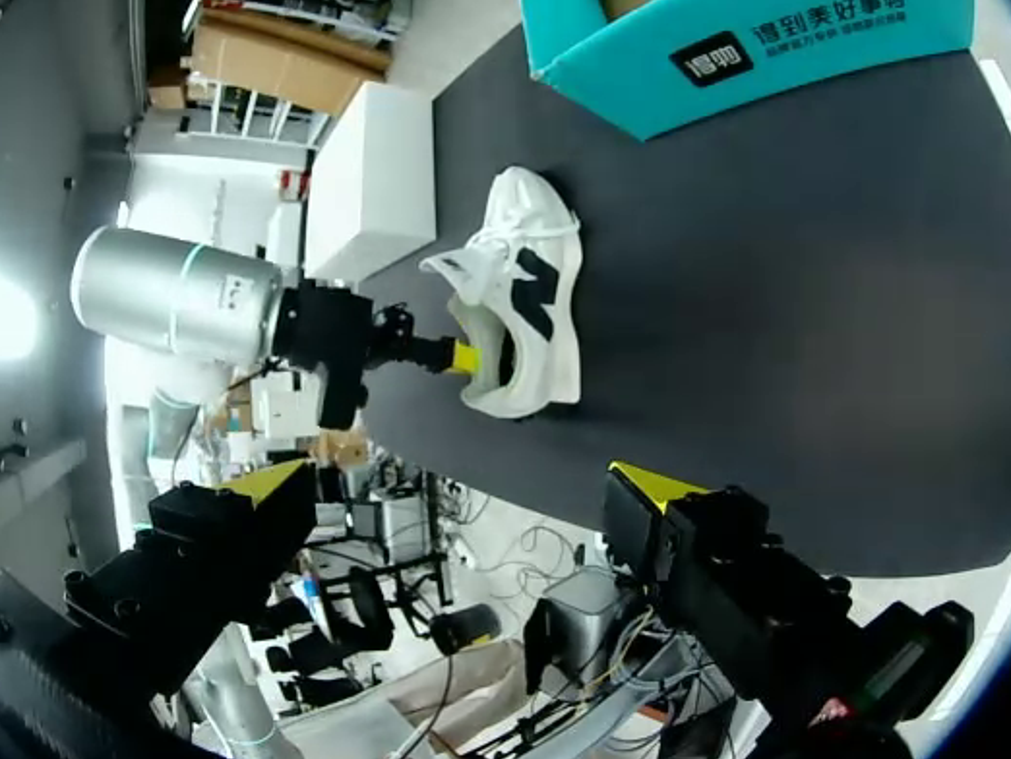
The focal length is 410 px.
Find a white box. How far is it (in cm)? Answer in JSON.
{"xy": [370, 192], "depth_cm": 62.4}
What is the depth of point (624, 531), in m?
0.090
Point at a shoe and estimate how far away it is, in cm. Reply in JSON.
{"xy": [512, 275], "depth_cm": 41.2}
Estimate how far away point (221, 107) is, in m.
3.837
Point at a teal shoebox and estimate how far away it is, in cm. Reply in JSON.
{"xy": [676, 60], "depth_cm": 22.8}
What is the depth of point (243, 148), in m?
4.164
